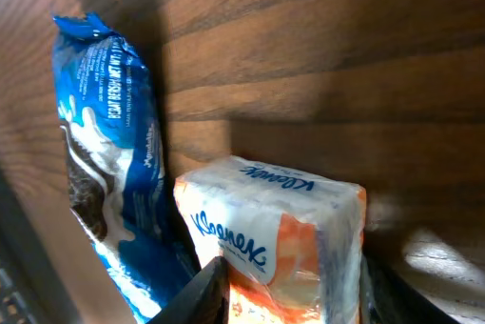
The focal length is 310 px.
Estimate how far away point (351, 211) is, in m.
0.078
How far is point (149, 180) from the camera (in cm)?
13.1
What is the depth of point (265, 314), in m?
0.088
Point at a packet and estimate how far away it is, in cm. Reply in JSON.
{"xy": [109, 124], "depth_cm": 10.4}
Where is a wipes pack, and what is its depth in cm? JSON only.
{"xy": [274, 217], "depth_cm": 7.3}
